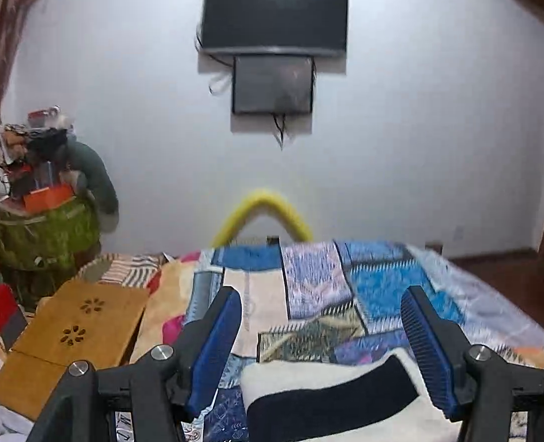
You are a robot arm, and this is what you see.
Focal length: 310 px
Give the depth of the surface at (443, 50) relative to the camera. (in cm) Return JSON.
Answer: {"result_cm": 139.2}
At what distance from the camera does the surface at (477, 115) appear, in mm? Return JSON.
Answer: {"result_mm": 1524}
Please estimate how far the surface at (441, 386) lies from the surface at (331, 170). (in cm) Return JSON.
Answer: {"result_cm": 162.0}
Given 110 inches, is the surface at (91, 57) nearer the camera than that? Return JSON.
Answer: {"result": true}
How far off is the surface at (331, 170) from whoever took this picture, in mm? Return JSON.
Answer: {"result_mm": 1630}
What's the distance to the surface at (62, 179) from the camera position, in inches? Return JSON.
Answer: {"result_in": 52.3}
